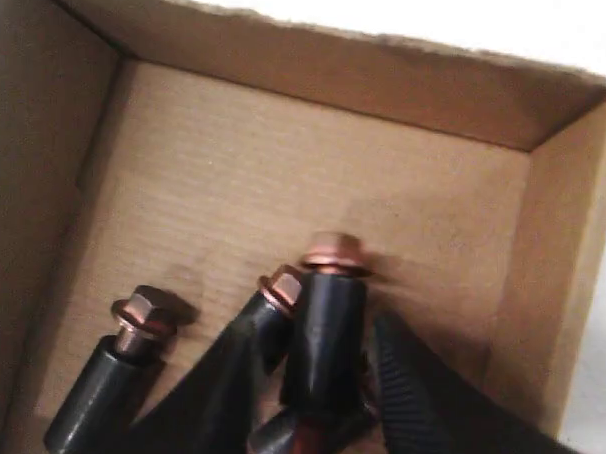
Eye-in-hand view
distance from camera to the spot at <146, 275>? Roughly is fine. Looks like 17 centimeters.
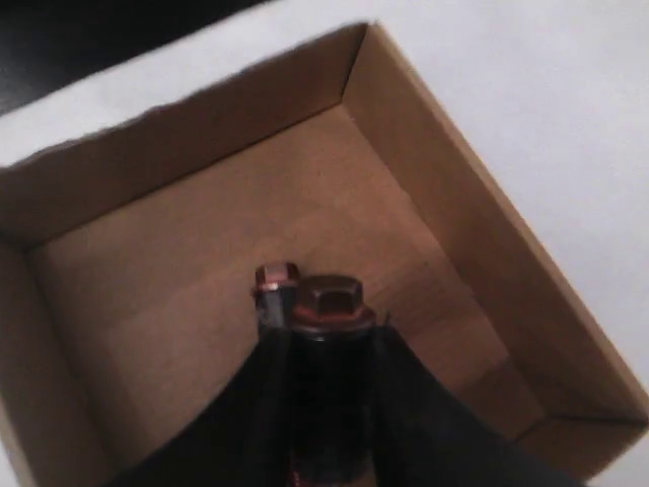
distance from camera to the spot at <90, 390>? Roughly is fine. Looks like 18 centimeters.
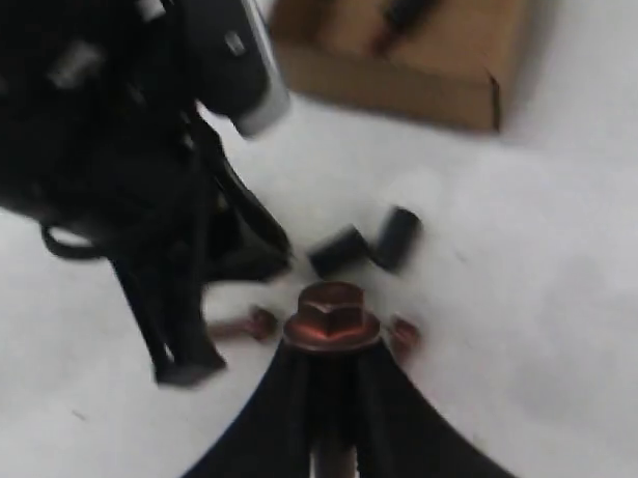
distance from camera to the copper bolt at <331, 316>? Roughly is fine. Looks like 10 centimeters.
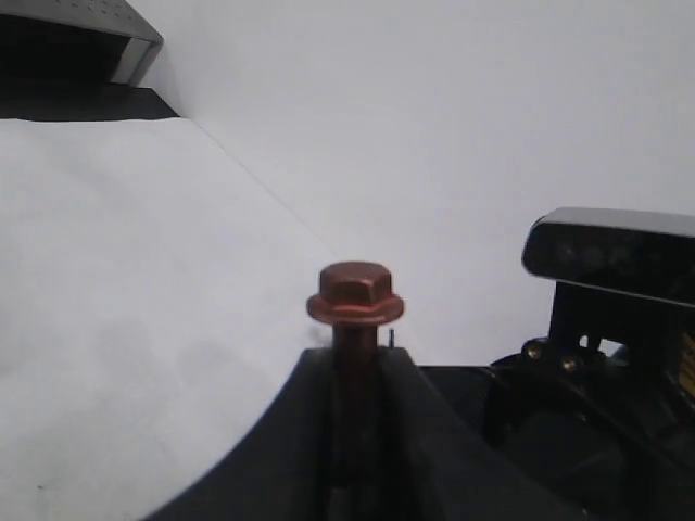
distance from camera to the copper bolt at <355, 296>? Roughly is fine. Looks like 10 centimeters.
